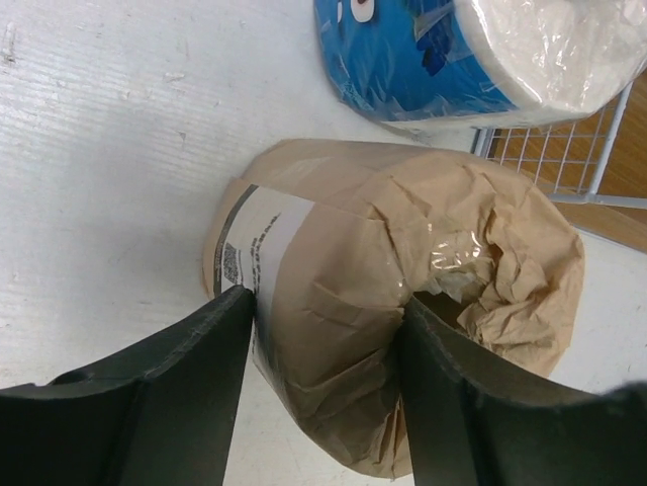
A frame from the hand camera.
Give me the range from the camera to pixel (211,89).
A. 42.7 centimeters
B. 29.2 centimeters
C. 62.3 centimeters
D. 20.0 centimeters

D

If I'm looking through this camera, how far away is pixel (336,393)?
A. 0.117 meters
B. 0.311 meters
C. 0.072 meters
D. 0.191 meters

A

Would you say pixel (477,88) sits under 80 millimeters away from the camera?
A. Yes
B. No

B

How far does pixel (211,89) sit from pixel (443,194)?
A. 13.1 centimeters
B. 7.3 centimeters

A

